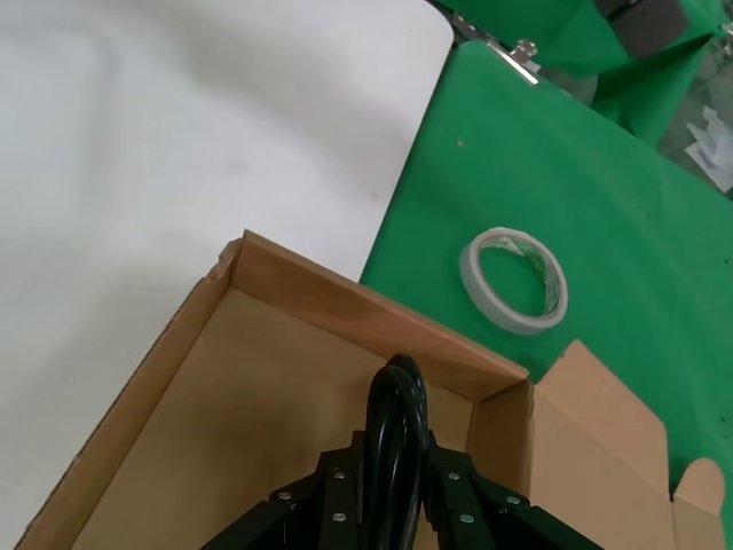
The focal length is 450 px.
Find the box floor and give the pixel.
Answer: x=219, y=425
